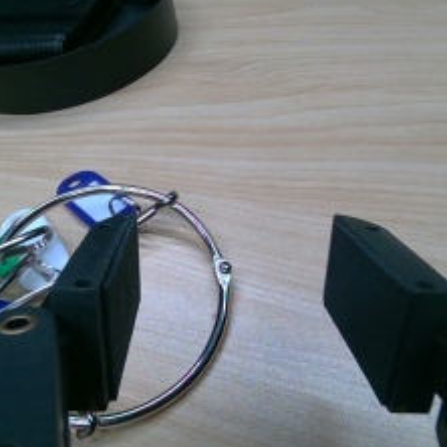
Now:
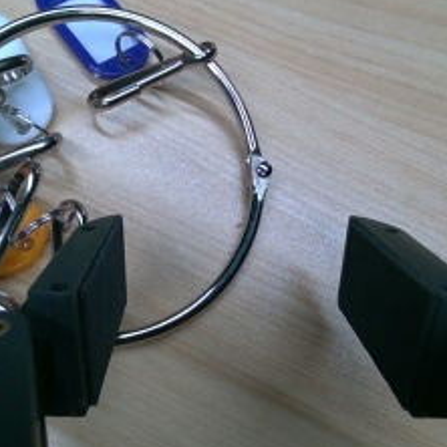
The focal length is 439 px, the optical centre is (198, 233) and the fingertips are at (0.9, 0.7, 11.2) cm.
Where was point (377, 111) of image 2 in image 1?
[314, 211]
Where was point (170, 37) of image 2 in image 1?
[145, 194]
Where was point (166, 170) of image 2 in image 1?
[154, 286]
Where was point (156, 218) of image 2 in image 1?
[147, 322]
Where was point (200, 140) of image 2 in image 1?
[179, 260]
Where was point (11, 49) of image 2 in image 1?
[37, 223]
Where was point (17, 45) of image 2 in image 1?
[42, 220]
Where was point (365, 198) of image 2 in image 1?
[315, 274]
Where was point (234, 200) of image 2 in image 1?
[209, 298]
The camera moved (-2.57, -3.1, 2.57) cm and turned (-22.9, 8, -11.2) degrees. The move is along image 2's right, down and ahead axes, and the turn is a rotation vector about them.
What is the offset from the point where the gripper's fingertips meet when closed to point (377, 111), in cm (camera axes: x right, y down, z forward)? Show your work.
Same point in image 1: (314, 211)
Lens distortion: small
Without the rotation = (314, 211) rotated by (22.9, -8, 11.2) degrees = (278, 45)
Shift in x = 278 - 377 = -99 px
Pixels from centre = 278 - 198 = 80 px
Depth = (focal length * move right - pixels from centre * move ahead) / shift = (439 * (-2.57) - 80 * 2.57) / (-99) = (-1128.23 - 205.6) / (-99) = -1333.83 / (-99) = 13.5 cm
Right of the camera = (x - centre x) * depth / focal length = (377 - 198) * 13.5 / 439 = 5.5 cm
Down from the camera = (y - centre y) * depth / focal length = (111 - 233) * 13.5 / 439 = -3.8 cm
From the fingertips = (right, down, depth) - fingertips = (5.5, -3.8, 13.5) - (0.9, 0.7, 11.2) = (4.6, -4.5, 2.3) cm
Between the fingers? no
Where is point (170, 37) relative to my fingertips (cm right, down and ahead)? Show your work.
Same point in image 1: (145, 194)
Lens distortion: small
Without the rotation = (145, 194) rotated by (22.9, -8, 11.2) degrees = (99, -22)
Shift in x = 99 - 170 = -71 px
Pixels from centre = 99 - 198 = -99 px
Depth = (focal length * move right - pixels from centre * move ahead) / shift = (439 * (-2.57) - (-99) * 2.57) / (-71) = (-1128.23 - (-254.43)) / (-71) = -873.8 / (-71) = 12.3 cm
Right of the camera = (x - centre x) * depth / focal length = (170 - 198) * 12.3 / 439 = -0.8 cm
Down from the camera = (y - centre y) * depth / focal length = (37 - 233) * 12.3 / 439 = -5.5 cm
From the fingertips = (right, down, depth) - fingertips = (-0.8, -5.5, 12.3) - (0.9, 0.7, 11.2) = (-1.7, -6.2, 1.1) cm
Between the fingers? no
